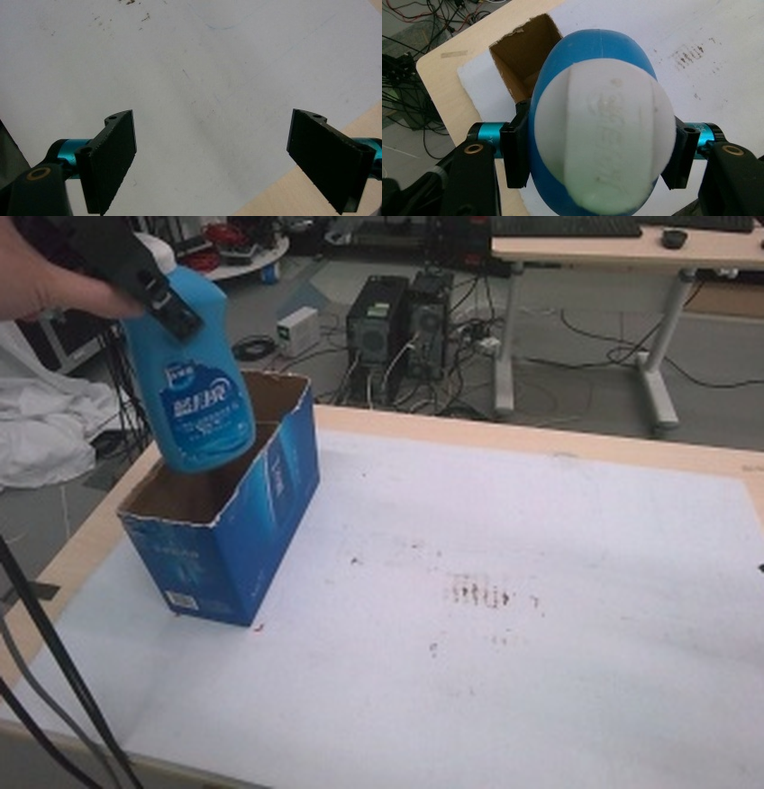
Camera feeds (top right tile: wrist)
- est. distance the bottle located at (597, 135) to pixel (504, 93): 42.5 cm
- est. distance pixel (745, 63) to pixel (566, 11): 40.2 cm
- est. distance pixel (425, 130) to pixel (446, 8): 80.2 cm
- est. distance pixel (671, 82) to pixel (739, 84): 13.6 cm
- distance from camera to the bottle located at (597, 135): 5.5 cm
